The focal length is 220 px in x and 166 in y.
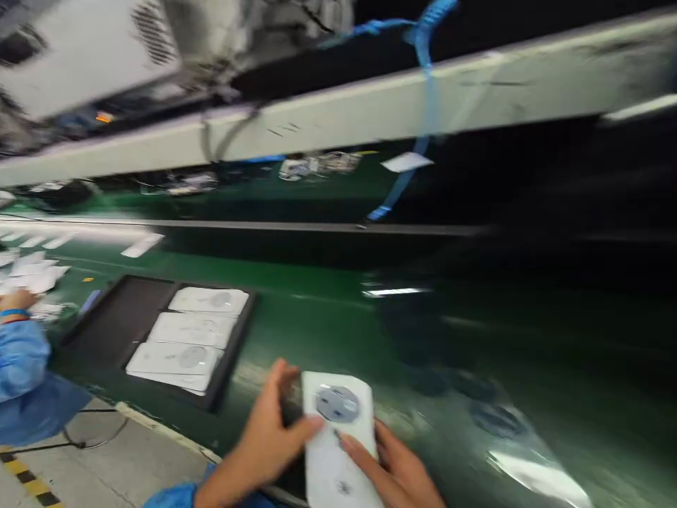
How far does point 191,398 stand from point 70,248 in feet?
3.149

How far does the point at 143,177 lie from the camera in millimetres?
878

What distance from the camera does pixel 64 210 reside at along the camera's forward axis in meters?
0.907

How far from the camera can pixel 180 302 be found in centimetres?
44.6

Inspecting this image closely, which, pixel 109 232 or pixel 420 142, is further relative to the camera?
pixel 420 142

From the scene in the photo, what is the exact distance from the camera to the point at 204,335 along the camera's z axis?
0.391 m

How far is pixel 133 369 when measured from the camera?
30.5cm

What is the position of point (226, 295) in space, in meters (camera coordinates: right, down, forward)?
(-0.232, 0.128, 0.471)

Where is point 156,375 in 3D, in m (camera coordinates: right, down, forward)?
(-0.302, 0.304, 0.314)

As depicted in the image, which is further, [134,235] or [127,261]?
[134,235]

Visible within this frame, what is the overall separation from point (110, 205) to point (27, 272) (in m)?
0.730

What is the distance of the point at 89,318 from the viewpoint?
0.360m

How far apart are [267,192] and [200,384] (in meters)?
1.047

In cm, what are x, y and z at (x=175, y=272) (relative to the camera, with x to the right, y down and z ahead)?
(-42.3, 7.1, 52.3)

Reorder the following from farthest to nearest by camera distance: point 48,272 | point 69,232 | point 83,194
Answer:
1. point 83,194
2. point 69,232
3. point 48,272

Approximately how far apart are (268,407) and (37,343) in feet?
1.831

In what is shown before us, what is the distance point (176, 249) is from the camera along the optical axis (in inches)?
24.84

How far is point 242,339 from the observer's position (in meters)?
0.412

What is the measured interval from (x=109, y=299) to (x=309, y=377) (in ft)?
1.812

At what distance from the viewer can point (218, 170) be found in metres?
0.993

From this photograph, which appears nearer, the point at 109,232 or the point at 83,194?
the point at 109,232

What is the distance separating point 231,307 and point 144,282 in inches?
11.55

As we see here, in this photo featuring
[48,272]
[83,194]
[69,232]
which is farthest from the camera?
[83,194]
